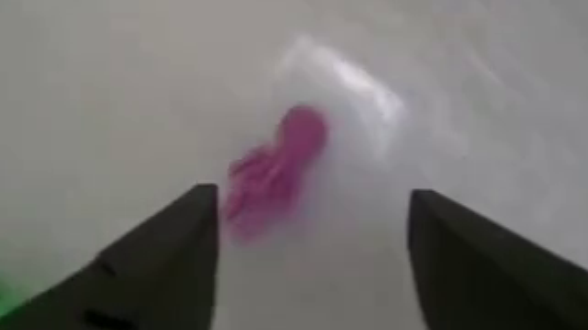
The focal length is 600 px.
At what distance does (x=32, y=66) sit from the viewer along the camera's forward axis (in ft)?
0.51

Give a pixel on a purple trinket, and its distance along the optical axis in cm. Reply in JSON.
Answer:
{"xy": [275, 175], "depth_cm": 15.3}

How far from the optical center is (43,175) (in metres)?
0.15

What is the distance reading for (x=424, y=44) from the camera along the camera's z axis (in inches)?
6.10

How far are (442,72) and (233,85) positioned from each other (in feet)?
0.18

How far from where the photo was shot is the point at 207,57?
15.6 cm

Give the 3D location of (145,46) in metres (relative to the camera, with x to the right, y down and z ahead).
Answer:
(-0.040, -0.032, 0.156)

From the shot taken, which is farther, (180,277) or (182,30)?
(182,30)

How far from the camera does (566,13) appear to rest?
155mm

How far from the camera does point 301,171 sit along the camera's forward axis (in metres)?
0.15

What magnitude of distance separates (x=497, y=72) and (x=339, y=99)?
0.134ft

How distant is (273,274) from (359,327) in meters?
0.02

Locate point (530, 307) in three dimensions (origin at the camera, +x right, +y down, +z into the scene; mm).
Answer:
(26, 16, 70)

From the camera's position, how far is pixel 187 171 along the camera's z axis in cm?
15.4

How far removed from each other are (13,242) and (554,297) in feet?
0.43

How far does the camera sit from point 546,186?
15.2 cm

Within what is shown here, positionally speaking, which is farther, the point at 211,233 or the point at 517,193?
the point at 517,193
